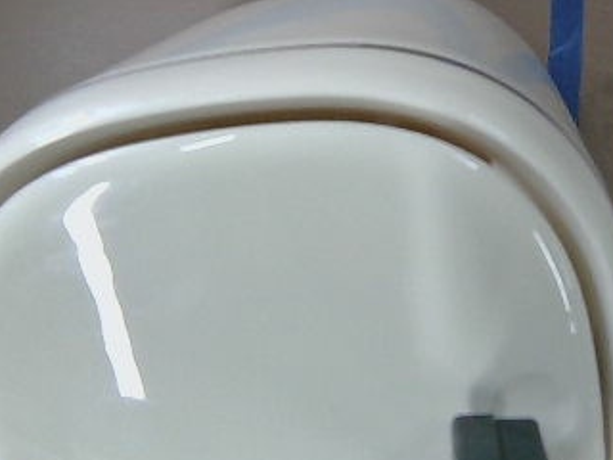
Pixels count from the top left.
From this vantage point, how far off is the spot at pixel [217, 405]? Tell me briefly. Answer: Roughly 6.4in.
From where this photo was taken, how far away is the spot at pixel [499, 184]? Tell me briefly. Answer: 5.4in or so.
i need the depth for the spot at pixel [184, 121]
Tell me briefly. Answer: Looks like 5.6in.
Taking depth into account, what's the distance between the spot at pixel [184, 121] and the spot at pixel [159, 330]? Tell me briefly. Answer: 1.5in or so.
